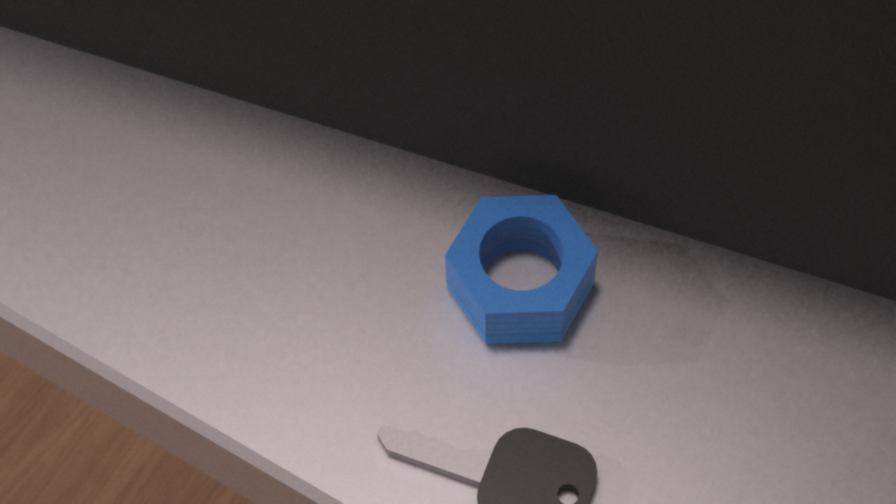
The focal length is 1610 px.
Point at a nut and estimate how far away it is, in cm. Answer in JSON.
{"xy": [526, 232], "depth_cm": 32.1}
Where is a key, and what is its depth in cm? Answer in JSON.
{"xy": [505, 468], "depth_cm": 30.1}
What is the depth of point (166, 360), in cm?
31.7
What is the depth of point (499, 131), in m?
0.320
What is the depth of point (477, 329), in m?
0.317
